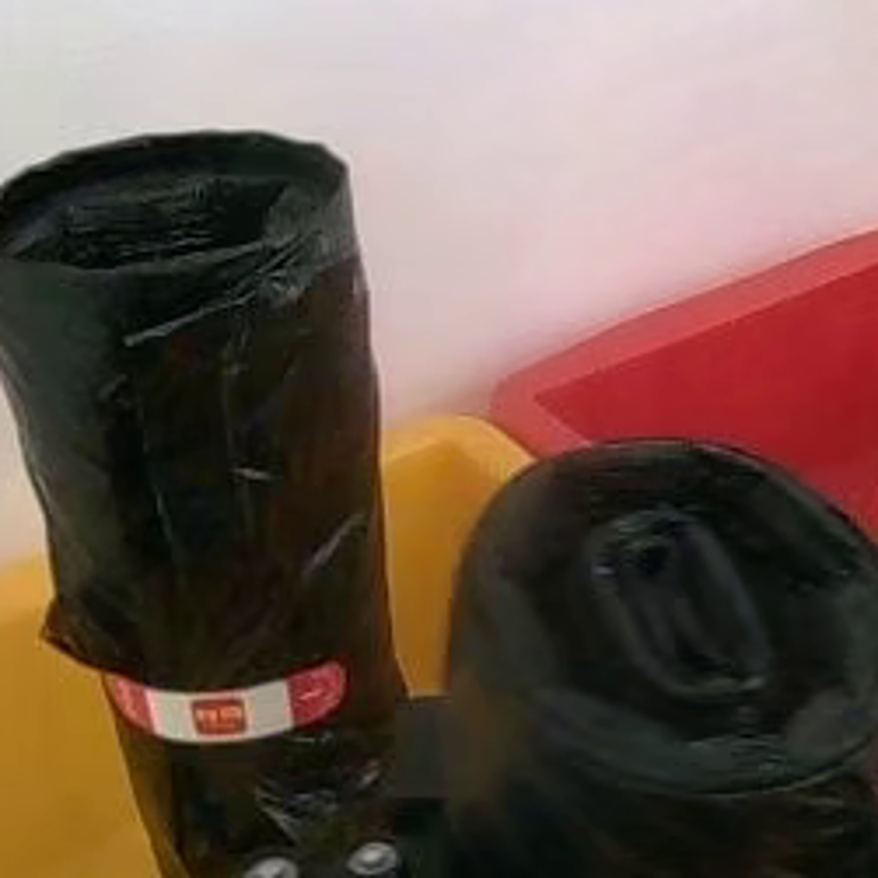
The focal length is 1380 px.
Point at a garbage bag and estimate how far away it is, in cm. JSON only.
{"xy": [166, 285], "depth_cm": 16.2}
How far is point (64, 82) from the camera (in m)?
0.23
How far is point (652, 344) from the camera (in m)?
0.35
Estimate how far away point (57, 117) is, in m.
0.23
